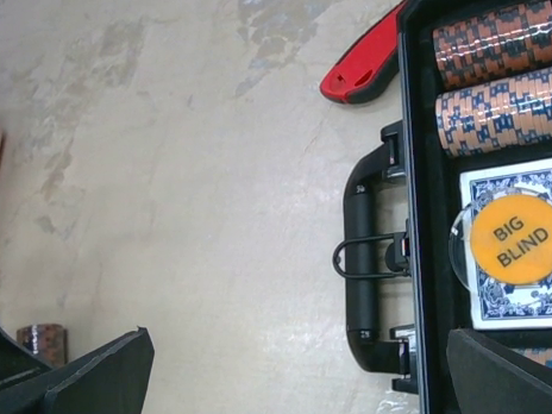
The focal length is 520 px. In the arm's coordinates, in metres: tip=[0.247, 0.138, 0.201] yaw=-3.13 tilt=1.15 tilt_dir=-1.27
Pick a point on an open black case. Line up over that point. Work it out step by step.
Open black case: pixel (416, 95)
Where the gripper would land: (473, 359)
Offset right in the image: about -0.004 m
Offset up in the image: about 0.151 m
Image right, in the arm's axes = (cos(yaw), sin(yaw)) = (cos(-3.13), sin(-3.13)) = (-1.000, -0.012)
Image up, in the arm's axes = (-sin(yaw), cos(yaw)) = (0.012, -1.000)
Move = offset right * image right + offset up * image up = -0.004 * (-1.000, -0.012) + 0.151 * (0.012, -1.000) = (0.006, -0.151) m
Target = tip + move = (0.247, 0.138) + (0.006, -0.151) = (0.253, -0.013) m
Length of the move = sqrt(0.006^2 + (-0.151)^2) = 0.151 m
Already lined up (within 0.02 m)? 0.151 >= 0.02, so no
